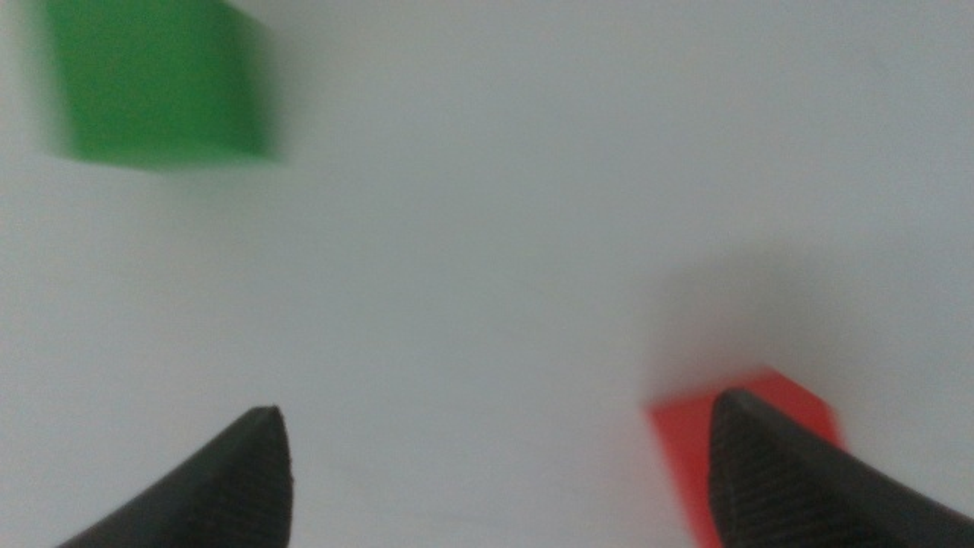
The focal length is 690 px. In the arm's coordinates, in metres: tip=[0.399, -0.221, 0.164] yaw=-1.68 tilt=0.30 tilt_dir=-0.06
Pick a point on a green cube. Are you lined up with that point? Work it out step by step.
Green cube: at (154, 78)
Spot straight below the gripper: (505, 335)
Gap right in the picture ≈ -0.100 m
Gap up in the picture ≈ 0.086 m
Picture right, in the arm's axes = (cos(yaw), sin(yaw)) = (cos(-1.68), sin(-1.68)) = (-0.109, -0.994)
Picture up, in the arm's axes = (-sin(yaw), cos(yaw)) = (0.994, -0.109)
Move = gap right * picture right + gap up * picture up = -0.100 * (-0.109, -0.994) + 0.086 * (0.994, -0.109) = (0.096, 0.090) m
Goal = tip + move = (0.399, -0.221) + (0.096, 0.090) = (0.495, -0.131) m
Length of the move = sqrt(0.096^2 + 0.090^2) = 0.132 m
Lined up (within 0.02 m)? 0.132 >= 0.02, so no
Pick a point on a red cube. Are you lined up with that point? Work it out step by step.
Red cube: at (688, 437)
Spot straight below the gripper: (505, 335)
Gap right in the picture ≈ 0.061 m
Gap up in the picture ≈ -0.033 m
Picture right, in the arm's axes = (cos(yaw), sin(yaw)) = (cos(-1.68), sin(-1.68)) = (-0.109, -0.994)
Picture up, in the arm's axes = (-sin(yaw), cos(yaw)) = (0.994, -0.109)
Move = gap right * picture right + gap up * picture up = 0.061 * (-0.109, -0.994) + (-0.033) * (0.994, -0.109) = (-0.039, -0.057) m
Goal = tip + move = (0.399, -0.221) + (-0.039, -0.057) = (0.360, -0.278) m
Length of the move = sqrt((-0.039)^2 + (-0.057)^2) = 0.069 m
Lined up (within 0.02 m)? 0.069 >= 0.02, so no
